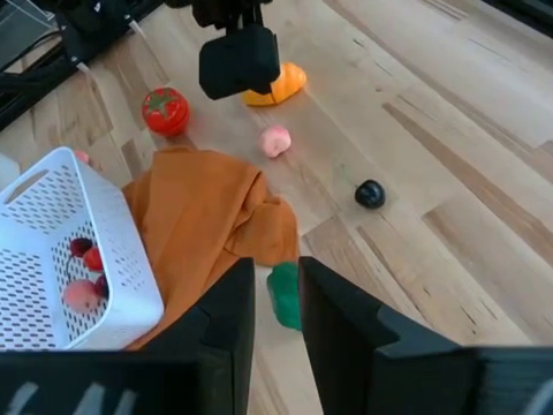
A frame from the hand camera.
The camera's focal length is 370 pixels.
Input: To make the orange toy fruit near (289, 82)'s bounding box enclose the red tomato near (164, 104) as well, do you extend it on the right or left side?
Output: Left.
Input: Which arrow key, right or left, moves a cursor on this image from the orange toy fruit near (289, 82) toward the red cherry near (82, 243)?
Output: Left.
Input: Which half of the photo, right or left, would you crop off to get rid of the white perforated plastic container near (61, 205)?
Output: Left.
